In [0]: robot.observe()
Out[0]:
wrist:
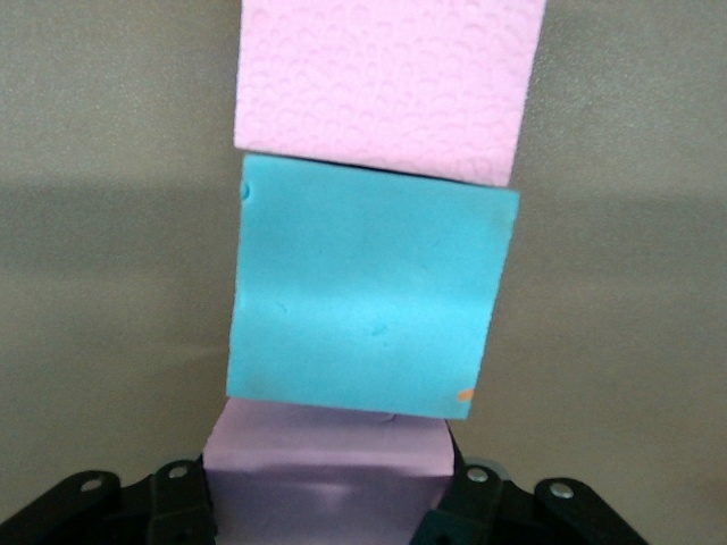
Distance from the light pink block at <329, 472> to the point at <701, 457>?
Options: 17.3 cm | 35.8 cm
17.3 cm
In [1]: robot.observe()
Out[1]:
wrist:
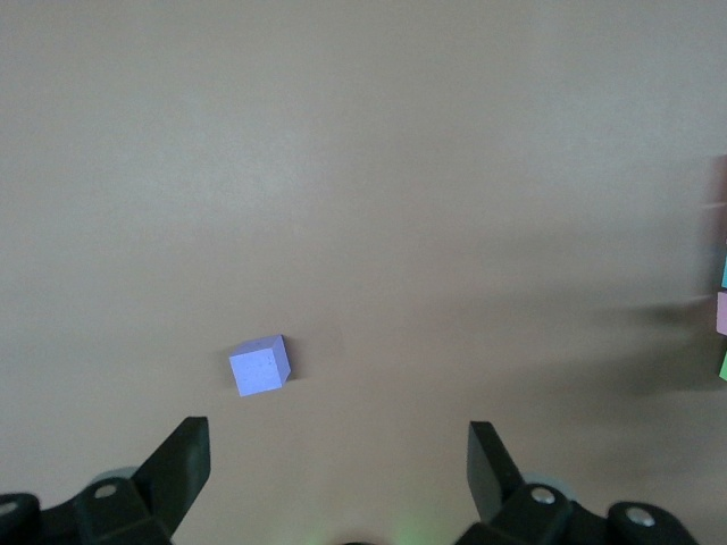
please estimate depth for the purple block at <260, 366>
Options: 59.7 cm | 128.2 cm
59.7 cm
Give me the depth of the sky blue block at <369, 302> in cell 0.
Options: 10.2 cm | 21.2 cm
10.2 cm
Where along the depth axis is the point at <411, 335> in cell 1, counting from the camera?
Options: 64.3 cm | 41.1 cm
64.3 cm
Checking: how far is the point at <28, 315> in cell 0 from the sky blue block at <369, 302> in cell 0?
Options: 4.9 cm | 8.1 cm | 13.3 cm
13.3 cm
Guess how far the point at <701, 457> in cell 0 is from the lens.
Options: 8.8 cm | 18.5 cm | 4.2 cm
18.5 cm
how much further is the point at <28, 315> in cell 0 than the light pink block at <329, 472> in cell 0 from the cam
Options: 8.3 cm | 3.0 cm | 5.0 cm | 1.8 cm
5.0 cm
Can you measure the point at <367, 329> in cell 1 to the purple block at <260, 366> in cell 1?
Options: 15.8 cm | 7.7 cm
15.8 cm
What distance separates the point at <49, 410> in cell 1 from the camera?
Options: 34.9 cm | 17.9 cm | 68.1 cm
68.1 cm
